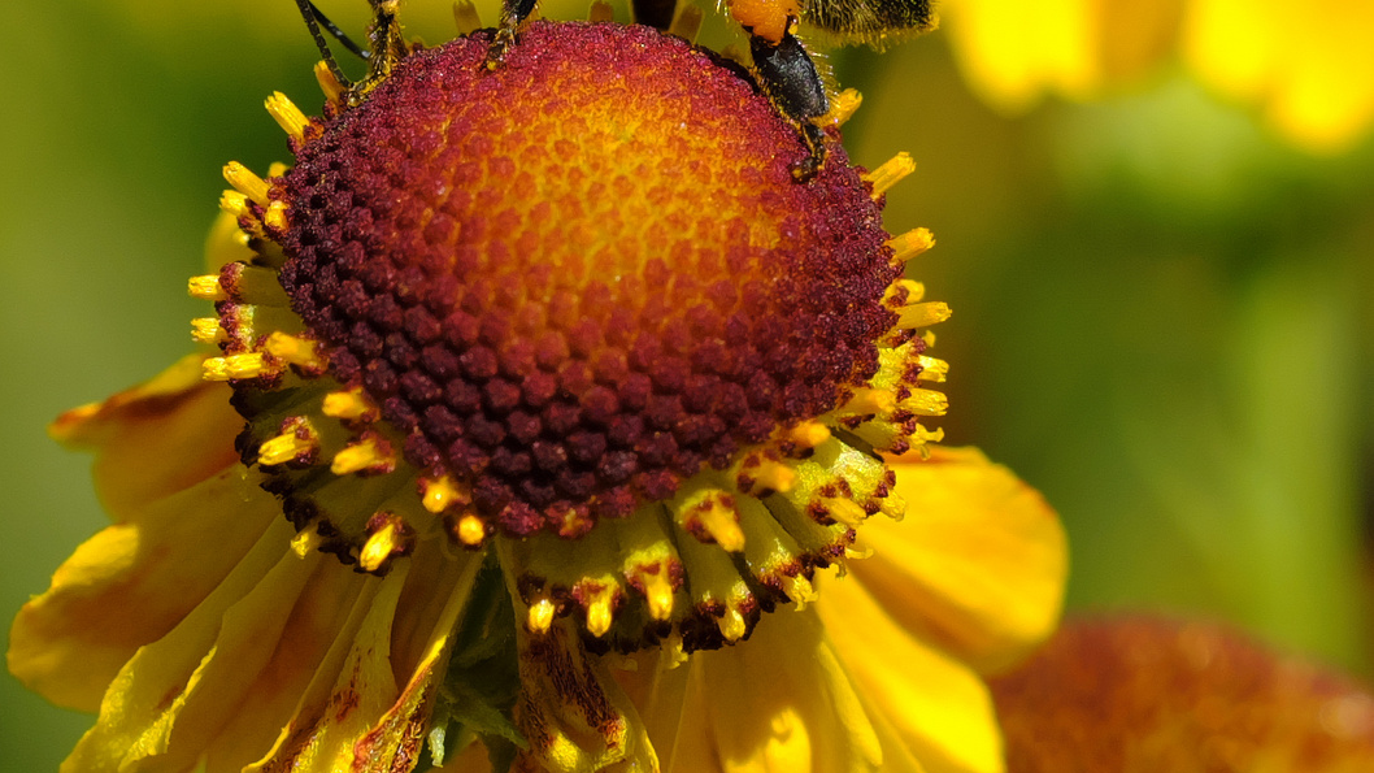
How far is the flower disc florets @ (577, 333) from me, looking through this camera? Roughly is fine.
=> 0.07 m
